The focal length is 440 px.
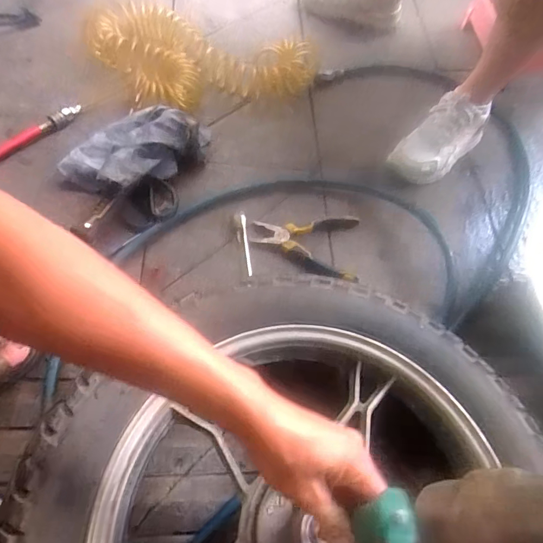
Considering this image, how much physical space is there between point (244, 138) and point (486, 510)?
0.787 meters

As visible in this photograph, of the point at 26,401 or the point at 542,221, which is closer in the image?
the point at 26,401

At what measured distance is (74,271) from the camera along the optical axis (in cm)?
29.2

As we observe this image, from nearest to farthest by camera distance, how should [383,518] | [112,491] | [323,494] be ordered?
[383,518] → [323,494] → [112,491]

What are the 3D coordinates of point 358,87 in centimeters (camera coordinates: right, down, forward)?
(19.5, -41.1, 97.4)

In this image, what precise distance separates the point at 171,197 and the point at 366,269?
336 mm

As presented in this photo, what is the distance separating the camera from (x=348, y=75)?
963 mm

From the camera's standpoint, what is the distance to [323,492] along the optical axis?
0.318m

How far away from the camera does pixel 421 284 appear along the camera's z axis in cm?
67.5

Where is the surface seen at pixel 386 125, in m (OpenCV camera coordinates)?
(0.265, -0.336, 1.000)

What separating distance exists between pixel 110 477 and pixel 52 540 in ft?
0.202

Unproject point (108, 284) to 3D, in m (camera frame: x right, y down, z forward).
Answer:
(-0.114, 0.009, 0.304)

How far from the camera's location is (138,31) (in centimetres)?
86.7

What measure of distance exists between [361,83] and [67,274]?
87.2 centimetres

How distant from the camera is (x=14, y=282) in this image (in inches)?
10.77

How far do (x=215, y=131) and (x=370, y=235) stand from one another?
371 mm

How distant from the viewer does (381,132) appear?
100.3 centimetres

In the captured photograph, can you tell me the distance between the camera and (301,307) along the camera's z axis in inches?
20.57

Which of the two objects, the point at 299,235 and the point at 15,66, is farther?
the point at 15,66

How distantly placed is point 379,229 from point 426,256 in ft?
0.306

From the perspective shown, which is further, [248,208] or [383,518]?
[248,208]

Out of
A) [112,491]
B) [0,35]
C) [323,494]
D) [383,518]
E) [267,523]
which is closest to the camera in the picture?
[383,518]
